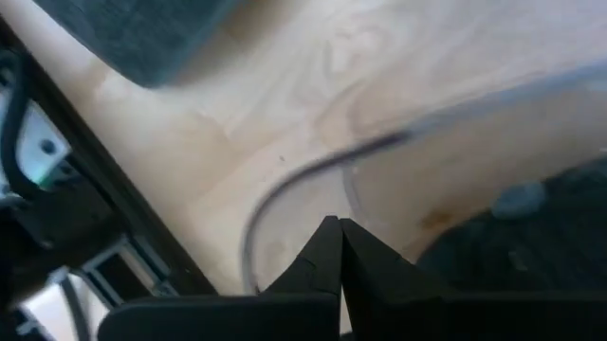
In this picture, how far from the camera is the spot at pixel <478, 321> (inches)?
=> I'd estimate 1.4in.
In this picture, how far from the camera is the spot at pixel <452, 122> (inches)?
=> I'd estimate 6.0in.
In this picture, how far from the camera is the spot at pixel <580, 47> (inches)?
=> I'd estimate 5.1in.
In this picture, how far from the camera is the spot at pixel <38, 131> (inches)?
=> I'd estimate 7.6in.
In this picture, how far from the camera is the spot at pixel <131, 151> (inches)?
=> I'd estimate 8.1in.
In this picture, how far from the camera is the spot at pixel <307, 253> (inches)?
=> I'd estimate 3.0in.
